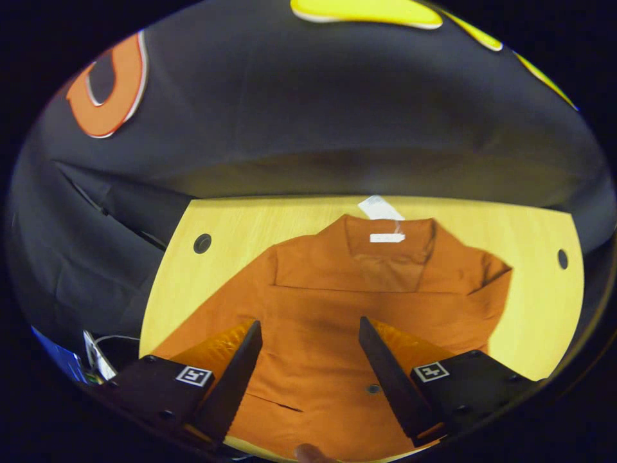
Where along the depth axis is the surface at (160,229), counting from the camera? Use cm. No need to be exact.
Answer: 59 centimetres.
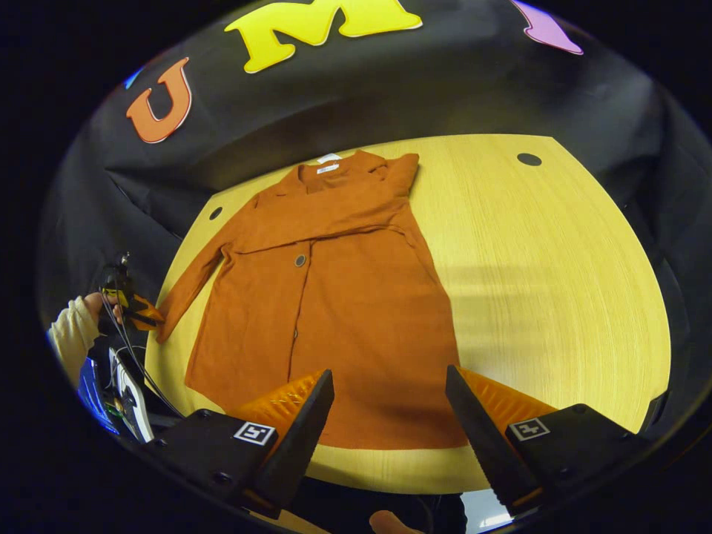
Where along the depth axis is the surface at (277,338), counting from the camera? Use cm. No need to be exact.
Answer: 32 centimetres.
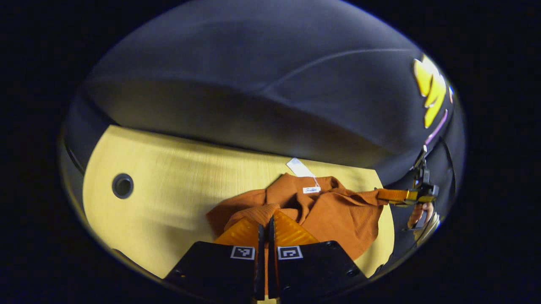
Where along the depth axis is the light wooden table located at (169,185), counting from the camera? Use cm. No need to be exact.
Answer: 17 centimetres.
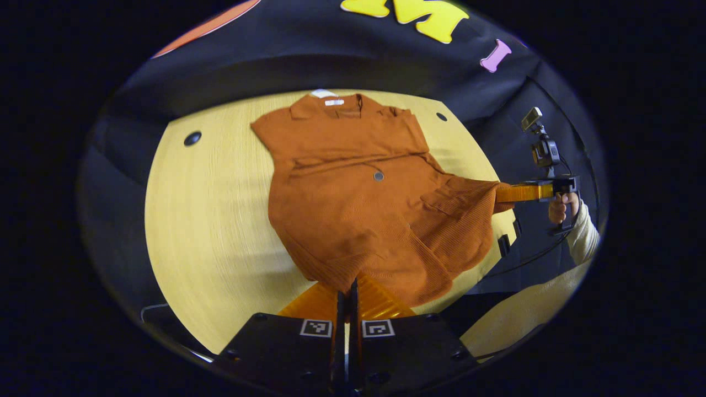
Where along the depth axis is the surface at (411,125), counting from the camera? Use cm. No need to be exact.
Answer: 41 centimetres.
